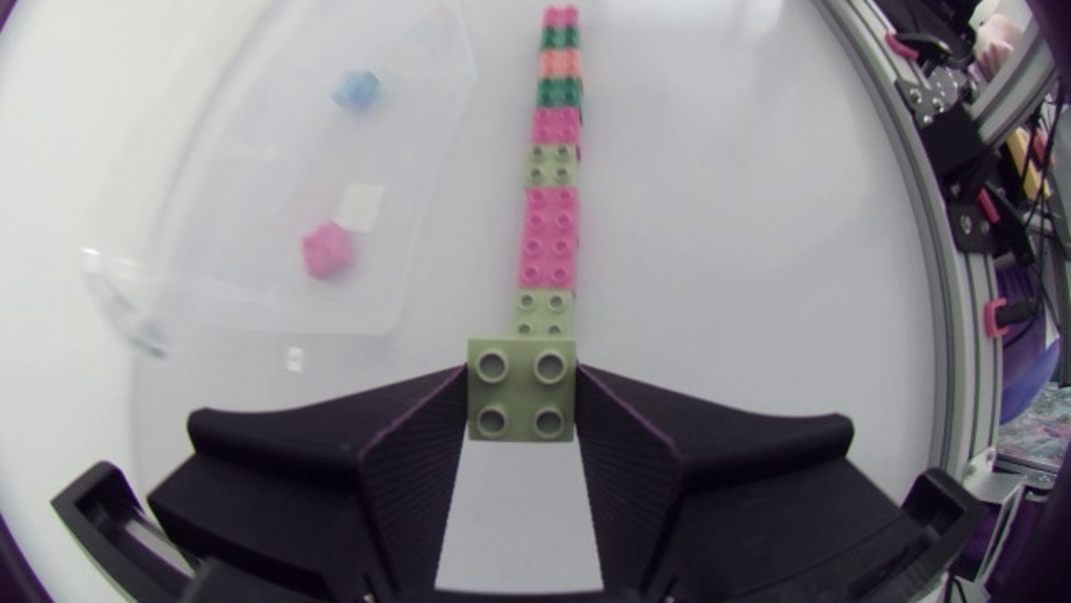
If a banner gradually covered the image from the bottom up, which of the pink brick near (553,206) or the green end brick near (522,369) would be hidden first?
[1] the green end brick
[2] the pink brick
[1] the green end brick
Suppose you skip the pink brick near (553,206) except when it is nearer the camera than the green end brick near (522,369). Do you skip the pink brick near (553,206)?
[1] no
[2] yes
[2] yes
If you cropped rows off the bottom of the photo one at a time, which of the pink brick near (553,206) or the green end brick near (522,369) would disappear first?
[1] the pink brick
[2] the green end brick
[2] the green end brick
